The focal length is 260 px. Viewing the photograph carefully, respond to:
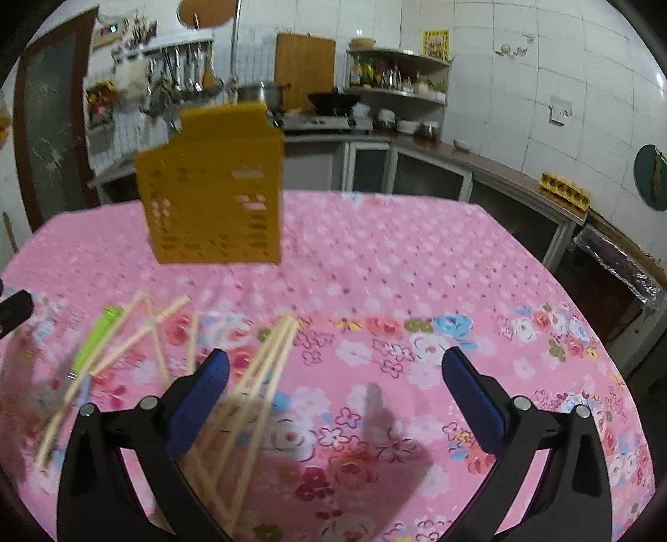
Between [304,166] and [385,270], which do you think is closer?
[385,270]

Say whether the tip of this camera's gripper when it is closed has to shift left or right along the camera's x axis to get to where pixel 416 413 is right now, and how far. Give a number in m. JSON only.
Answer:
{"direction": "right", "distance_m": 0.053}

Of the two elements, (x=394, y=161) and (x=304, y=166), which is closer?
(x=304, y=166)

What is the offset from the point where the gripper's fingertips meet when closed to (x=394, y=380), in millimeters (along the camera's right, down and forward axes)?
(42, 39, 39)

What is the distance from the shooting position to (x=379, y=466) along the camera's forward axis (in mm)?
118

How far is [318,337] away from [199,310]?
0.109 m

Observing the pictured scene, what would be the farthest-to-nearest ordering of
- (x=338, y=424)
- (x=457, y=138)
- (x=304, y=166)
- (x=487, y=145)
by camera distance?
(x=457, y=138) → (x=487, y=145) → (x=304, y=166) → (x=338, y=424)

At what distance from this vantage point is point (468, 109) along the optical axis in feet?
4.238

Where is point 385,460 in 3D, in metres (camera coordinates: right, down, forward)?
(0.031, 0.111, 0.122)

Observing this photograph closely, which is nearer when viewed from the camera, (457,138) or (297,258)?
(297,258)

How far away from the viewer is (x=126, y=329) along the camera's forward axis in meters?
0.171

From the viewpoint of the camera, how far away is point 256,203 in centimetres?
22.7

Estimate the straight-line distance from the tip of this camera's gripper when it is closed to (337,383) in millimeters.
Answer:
52

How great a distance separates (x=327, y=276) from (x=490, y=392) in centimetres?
19.8

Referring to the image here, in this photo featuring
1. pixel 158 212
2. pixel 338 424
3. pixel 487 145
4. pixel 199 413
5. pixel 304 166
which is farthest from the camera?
pixel 487 145

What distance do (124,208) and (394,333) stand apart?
1.676ft

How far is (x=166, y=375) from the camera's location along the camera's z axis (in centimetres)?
14.9

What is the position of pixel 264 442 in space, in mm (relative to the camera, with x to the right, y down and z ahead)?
(-42, 101, 126)

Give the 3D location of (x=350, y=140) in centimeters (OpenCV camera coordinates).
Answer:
(8.2, -67.5, 117.9)

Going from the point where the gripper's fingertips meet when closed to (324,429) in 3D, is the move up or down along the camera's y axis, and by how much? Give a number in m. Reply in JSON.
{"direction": "down", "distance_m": 0.059}

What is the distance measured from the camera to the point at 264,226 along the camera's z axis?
24.4 cm

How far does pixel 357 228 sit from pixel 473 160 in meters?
1.098

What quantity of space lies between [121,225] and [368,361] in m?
0.425

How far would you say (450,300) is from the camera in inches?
9.46

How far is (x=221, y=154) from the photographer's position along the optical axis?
7.60 inches

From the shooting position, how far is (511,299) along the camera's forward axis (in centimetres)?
24.8

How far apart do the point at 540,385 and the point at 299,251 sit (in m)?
0.283
